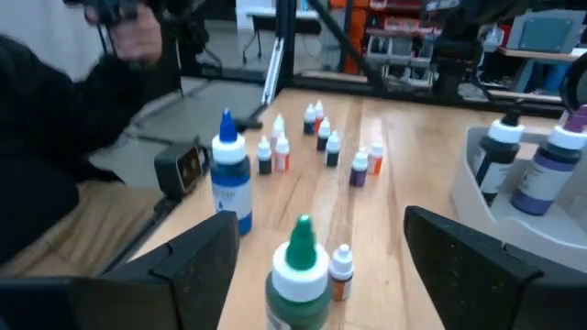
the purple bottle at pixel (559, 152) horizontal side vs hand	right
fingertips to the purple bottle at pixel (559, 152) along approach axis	17.9 centimeters
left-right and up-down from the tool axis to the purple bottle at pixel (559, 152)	24.8 centimeters to the right, 3.3 centimeters down
